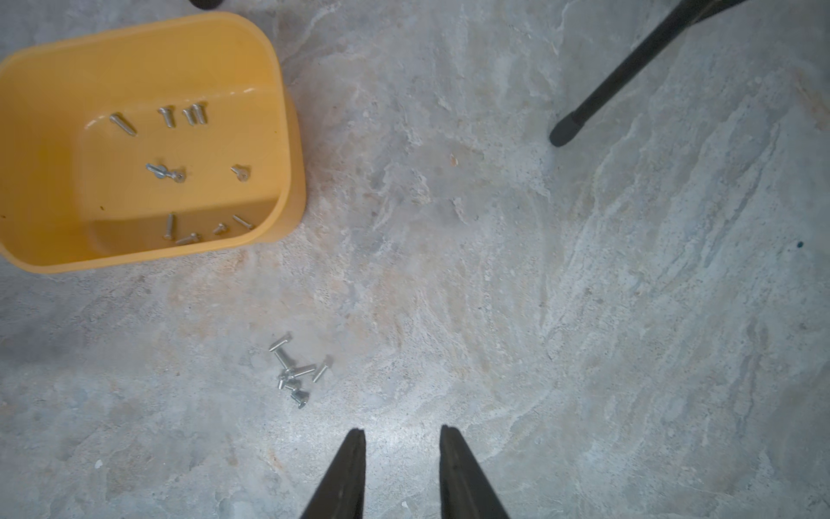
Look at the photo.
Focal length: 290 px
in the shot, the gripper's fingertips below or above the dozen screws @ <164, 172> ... Below.
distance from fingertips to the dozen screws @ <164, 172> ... 333 mm.
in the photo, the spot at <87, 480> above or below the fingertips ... Below.
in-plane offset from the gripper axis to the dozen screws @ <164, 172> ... Left: 236 mm and up: 44 mm.
